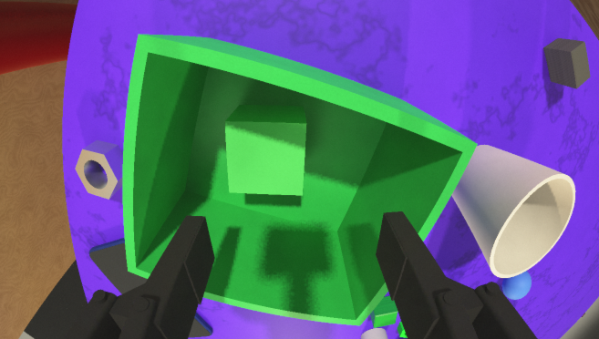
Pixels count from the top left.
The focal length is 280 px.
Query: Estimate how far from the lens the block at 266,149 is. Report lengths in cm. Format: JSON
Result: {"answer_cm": 14.0}
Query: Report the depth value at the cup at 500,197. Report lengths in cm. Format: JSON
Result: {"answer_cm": 13.3}
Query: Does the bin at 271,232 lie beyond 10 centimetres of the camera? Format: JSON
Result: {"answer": true}
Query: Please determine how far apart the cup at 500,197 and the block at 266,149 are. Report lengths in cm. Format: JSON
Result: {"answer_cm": 13.9}
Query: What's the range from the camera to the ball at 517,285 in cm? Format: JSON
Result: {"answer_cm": 23.2}
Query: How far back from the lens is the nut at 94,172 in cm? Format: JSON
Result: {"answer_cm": 18.2}
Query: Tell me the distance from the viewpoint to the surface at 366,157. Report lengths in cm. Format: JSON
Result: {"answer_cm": 18.8}
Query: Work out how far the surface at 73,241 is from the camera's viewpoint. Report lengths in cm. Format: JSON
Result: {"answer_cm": 22.6}
